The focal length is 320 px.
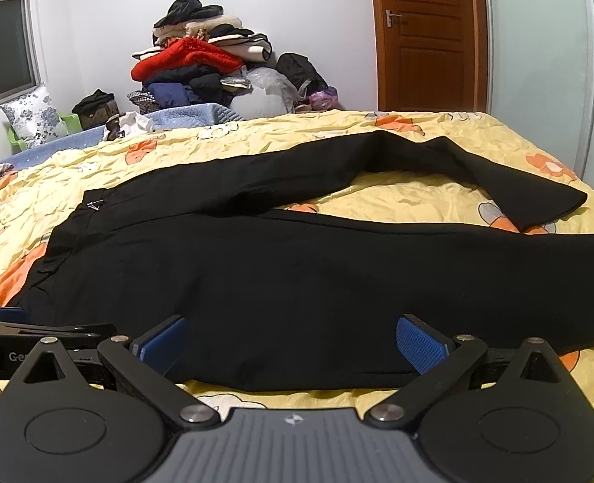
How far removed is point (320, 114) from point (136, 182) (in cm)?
46.3

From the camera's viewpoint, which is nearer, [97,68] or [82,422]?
[82,422]

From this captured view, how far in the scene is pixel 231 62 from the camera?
5.946ft

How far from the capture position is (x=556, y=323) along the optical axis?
0.579 ft

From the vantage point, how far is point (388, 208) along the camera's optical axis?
13.61 inches

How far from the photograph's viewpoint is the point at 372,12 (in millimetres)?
1948

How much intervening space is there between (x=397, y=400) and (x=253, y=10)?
8.693 feet

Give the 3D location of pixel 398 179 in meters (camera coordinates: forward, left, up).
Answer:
(0.400, -0.131, 0.080)

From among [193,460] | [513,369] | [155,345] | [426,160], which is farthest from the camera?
[426,160]

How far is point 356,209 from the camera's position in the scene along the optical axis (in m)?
0.353

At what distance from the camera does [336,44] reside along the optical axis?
6.936ft

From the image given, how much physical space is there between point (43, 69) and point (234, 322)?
3.029 m

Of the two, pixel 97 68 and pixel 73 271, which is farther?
pixel 97 68

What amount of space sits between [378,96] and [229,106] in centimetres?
118.2

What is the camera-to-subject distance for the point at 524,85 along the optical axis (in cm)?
86.6

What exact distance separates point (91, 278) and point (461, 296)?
0.350m

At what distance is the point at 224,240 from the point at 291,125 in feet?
1.451

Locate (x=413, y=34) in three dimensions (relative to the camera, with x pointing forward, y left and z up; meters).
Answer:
(1.952, -0.875, 1.554)

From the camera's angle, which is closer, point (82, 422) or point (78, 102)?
point (82, 422)

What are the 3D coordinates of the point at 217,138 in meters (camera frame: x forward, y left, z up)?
(0.665, 0.171, 0.224)

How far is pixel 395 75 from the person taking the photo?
7.044 feet

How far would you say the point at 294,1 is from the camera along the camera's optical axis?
1.944m

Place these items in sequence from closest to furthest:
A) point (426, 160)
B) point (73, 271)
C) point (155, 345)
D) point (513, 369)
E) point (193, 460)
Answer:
1. point (193, 460)
2. point (513, 369)
3. point (155, 345)
4. point (73, 271)
5. point (426, 160)
